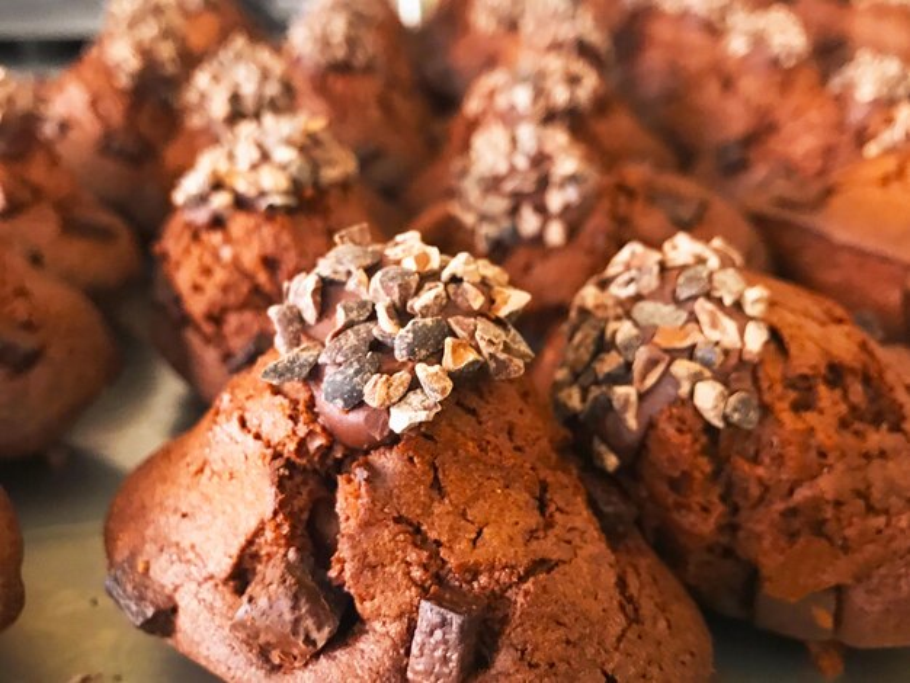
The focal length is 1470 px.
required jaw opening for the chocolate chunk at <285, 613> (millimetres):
16
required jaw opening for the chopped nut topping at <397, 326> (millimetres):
36
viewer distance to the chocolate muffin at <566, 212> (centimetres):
28.7
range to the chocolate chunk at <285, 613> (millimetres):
217
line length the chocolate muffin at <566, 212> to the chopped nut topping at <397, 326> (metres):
0.075
